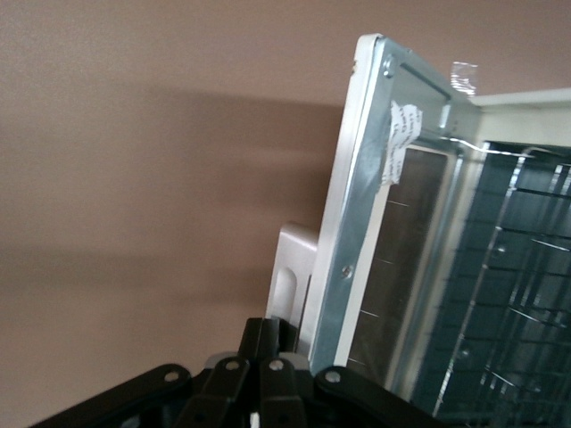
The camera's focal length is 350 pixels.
pixel x=436, y=122 depth from viewpoint	0.185 m.
pixel x=174, y=261 z-depth	0.260 m.
pixel x=75, y=399 depth estimate	0.268 m.
pixel x=144, y=126 depth (from camera)	0.233 m.
